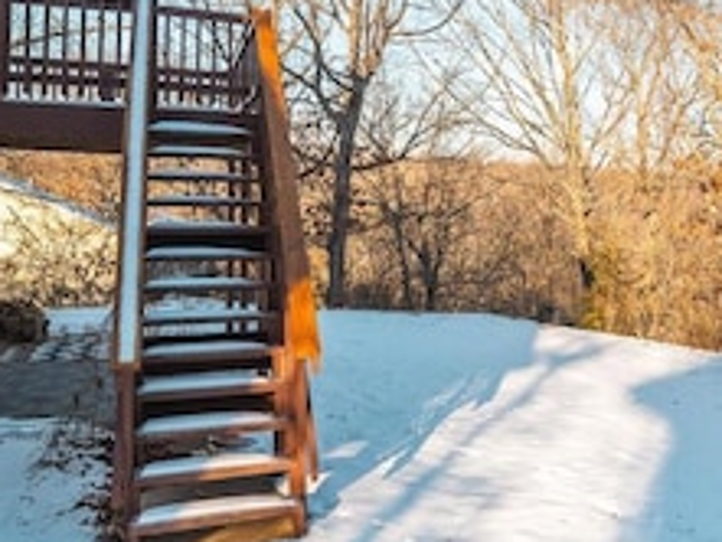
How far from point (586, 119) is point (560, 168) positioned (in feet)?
3.70

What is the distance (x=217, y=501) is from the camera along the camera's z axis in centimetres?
575

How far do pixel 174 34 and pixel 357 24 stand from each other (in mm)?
8466

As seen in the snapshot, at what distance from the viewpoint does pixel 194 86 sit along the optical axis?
9332 mm

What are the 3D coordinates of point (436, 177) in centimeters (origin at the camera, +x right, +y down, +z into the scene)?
(183, -222, 2304)

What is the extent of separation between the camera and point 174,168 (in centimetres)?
1895

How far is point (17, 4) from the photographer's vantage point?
8.11 m

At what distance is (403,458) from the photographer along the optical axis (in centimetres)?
746

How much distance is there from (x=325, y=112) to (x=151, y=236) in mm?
11924

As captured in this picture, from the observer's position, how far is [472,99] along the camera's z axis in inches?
775

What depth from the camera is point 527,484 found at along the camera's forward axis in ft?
22.3

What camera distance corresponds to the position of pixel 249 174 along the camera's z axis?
297 inches

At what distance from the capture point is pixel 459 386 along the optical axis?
396 inches

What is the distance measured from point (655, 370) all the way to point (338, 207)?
8162mm

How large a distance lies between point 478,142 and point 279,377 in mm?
15564

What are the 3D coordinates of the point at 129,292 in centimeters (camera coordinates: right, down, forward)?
(-115, 8, 558)

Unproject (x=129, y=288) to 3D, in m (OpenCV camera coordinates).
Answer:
(-1.15, 0.06, 5.60)

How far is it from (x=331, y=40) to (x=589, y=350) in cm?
860
